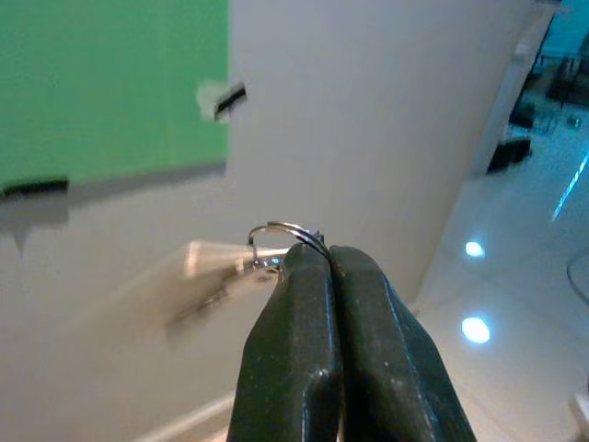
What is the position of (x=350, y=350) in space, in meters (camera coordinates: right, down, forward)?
(0.009, 0.021, 0.062)

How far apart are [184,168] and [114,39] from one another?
0.161m

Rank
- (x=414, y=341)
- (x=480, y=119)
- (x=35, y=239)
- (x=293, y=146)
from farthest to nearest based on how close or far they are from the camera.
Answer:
1. (x=480, y=119)
2. (x=293, y=146)
3. (x=35, y=239)
4. (x=414, y=341)

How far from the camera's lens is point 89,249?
45.8 cm

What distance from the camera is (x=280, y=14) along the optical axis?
1.402 feet

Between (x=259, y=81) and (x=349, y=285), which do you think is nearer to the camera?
(x=349, y=285)

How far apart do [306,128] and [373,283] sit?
0.493 metres

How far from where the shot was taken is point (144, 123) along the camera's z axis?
16.17 inches

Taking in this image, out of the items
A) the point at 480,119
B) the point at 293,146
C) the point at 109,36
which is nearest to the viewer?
the point at 109,36

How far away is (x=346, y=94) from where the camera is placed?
1.810ft

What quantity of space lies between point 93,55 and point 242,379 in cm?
39.1

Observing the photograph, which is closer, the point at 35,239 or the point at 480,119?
the point at 35,239

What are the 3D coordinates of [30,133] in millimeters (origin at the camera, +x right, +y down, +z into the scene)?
(-258, -87, 358)

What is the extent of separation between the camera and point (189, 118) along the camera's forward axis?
43.5 centimetres

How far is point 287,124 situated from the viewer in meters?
0.520

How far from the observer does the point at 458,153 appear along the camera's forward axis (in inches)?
33.09

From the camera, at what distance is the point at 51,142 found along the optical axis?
14.64 inches

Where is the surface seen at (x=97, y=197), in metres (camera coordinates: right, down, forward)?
(-0.231, -0.029, 0.428)

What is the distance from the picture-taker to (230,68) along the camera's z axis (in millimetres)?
429

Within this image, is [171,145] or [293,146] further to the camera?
[293,146]

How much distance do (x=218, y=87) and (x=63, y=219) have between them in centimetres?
23.5

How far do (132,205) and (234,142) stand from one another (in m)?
0.151

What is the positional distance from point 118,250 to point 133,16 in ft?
0.911
